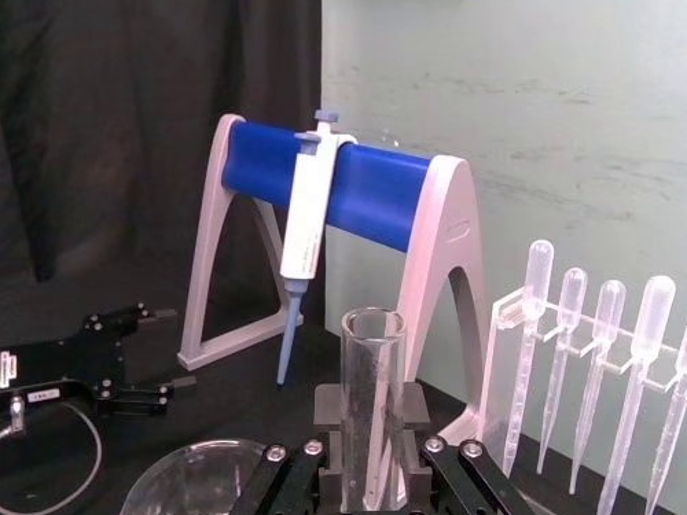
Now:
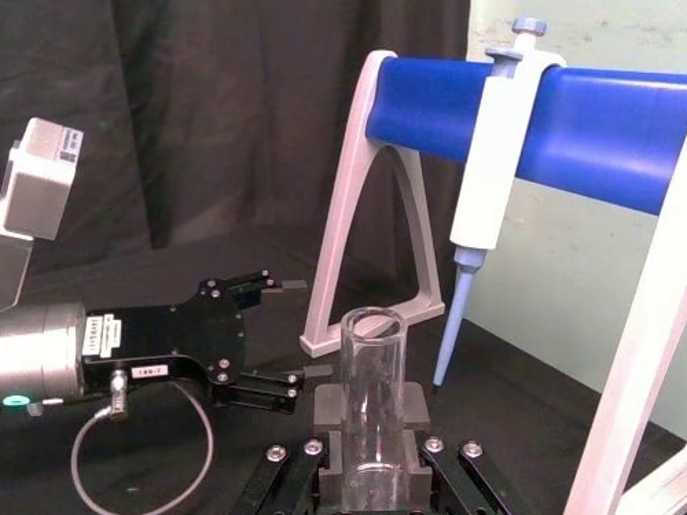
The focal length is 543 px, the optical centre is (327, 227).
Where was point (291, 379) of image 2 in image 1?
[163, 390]
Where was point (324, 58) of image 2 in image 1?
[194, 101]
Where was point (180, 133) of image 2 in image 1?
[60, 174]
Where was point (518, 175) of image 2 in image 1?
[327, 222]
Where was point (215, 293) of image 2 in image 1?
[97, 326]
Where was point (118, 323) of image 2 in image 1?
[14, 358]
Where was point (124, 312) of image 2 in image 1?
[18, 349]
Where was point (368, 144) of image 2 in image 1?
[224, 191]
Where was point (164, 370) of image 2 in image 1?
[56, 393]
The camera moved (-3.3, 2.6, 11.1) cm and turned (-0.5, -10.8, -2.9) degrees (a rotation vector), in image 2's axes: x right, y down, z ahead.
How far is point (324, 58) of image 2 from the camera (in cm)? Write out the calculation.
Same point in image 1: (194, 101)
Lens distortion: small
Corrected for the turn = (194, 101) rotated by (0.5, 10.8, 2.9) degrees = (305, 96)
Parallax in y = 96 - 58 = 38 px
Pixels from centre = 96 - 227 = -131 px
Depth = (focal length × move down - pixels from centre × move ahead) / parallax = (543 × 2.6 - (-131) × 11.1) / 38 = (1411.8 - (-1454.1)) / 38 = 2865.9 / 38 = 75.4 cm
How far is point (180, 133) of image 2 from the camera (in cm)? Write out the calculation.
Same point in image 1: (60, 174)
Lens distortion: small
Corrected for the turn = (60, 174) rotated by (0.5, 10.8, 2.9) degrees = (180, 163)
Parallax in y = 163 - 133 = 30 px
Pixels from centre = 163 - 227 = -64 px
Depth = (focal length × move down - pixels from centre × move ahead) / parallax = (543 × 2.6 - (-64) × 11.1) / 30 = (1411.8 - (-710.4)) / 30 = 2122.2 / 30 = 70.7 cm
